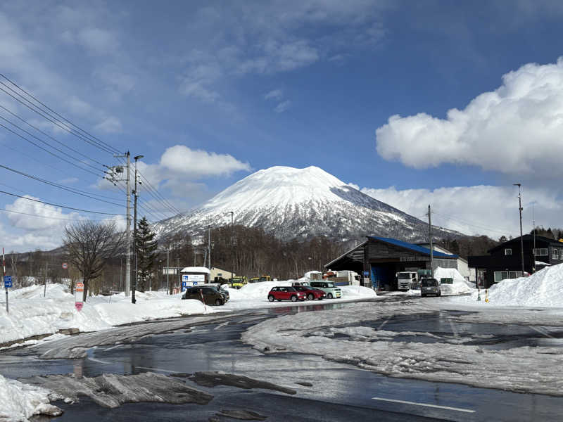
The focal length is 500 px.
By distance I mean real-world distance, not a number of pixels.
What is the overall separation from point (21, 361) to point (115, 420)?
313 inches

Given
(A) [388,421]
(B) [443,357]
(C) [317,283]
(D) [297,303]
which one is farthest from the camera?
(C) [317,283]

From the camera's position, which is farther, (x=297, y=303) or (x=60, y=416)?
(x=297, y=303)

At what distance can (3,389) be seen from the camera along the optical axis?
7520mm

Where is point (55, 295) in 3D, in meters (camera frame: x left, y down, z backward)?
(25.36, 9.43, -55.72)

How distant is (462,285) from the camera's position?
65.2 metres

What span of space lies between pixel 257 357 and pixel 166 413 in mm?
5817

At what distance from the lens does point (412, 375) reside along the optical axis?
1019 centimetres

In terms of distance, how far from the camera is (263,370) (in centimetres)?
1109

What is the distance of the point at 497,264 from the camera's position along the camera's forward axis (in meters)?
76.1

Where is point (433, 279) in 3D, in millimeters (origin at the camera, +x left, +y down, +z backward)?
(-16026, 7217, -52281)

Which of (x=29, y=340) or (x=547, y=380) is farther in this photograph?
(x=29, y=340)

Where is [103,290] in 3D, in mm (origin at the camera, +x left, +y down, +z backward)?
(27749, 12315, -77312)

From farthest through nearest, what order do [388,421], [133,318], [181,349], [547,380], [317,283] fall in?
[317,283] > [133,318] > [181,349] > [547,380] > [388,421]

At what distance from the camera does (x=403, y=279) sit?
71.4 metres

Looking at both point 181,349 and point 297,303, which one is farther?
point 297,303

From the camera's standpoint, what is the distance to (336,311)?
93.6ft

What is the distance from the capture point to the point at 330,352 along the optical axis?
45.0ft

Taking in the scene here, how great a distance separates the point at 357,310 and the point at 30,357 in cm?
1949

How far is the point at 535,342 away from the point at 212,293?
101ft

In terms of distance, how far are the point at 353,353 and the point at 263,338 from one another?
4855 mm

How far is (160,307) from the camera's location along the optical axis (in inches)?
1275

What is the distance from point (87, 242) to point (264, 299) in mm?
19463
